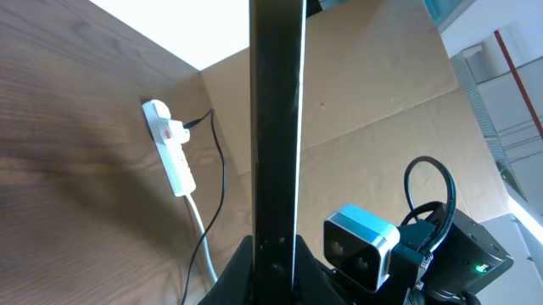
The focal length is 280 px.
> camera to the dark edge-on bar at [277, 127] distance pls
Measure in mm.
60 millimetres
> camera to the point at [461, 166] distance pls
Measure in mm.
852 millimetres
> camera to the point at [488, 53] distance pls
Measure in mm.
2875 millimetres
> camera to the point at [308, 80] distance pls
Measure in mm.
955 millimetres
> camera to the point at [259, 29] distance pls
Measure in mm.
54 millimetres
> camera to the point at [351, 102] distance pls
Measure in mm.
927 millimetres
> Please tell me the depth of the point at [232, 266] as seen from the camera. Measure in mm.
70 millimetres
